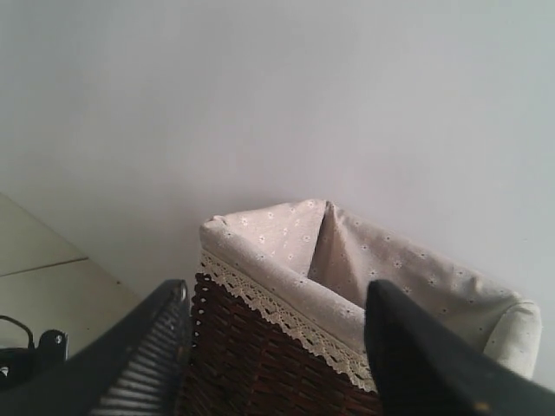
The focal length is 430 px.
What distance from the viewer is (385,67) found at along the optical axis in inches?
22.31

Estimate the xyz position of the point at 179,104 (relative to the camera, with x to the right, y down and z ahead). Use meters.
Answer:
(-0.175, -0.158, 0.778)

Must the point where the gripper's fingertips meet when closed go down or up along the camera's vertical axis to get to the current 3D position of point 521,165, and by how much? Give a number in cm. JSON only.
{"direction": "up", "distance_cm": 6.4}

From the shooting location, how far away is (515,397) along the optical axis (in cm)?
6.5

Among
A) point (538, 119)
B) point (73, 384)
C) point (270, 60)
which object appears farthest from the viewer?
point (270, 60)

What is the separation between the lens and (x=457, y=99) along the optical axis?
0.525 meters

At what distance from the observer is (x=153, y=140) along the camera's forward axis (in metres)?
0.828

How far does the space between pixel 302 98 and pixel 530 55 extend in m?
0.291

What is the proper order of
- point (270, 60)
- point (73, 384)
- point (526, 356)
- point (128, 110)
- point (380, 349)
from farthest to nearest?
point (128, 110) → point (270, 60) → point (526, 356) → point (380, 349) → point (73, 384)

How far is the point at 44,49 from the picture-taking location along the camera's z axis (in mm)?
983

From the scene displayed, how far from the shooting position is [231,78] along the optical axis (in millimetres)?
706

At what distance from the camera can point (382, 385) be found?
104mm

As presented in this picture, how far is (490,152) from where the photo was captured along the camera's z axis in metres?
0.514

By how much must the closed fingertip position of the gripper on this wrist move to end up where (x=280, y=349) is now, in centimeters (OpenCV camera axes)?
(0.3, 10.6, 25.8)

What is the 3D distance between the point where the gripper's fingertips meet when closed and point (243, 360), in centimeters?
31.3

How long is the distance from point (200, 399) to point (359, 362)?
0.196 m

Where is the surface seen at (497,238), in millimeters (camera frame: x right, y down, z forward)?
(269, 57, 522)

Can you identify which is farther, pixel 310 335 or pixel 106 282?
pixel 106 282

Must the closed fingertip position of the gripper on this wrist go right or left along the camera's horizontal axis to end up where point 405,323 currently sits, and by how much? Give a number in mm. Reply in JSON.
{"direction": "right", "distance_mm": 26}

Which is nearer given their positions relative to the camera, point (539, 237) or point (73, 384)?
point (73, 384)

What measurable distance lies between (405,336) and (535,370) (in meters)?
0.551

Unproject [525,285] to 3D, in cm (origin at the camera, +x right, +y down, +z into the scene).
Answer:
(29.7, 11.2, 51.1)

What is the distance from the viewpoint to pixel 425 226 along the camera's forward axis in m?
0.566

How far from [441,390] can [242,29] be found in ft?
2.234

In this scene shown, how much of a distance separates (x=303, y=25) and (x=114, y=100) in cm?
45.1

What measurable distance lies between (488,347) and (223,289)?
0.856 ft
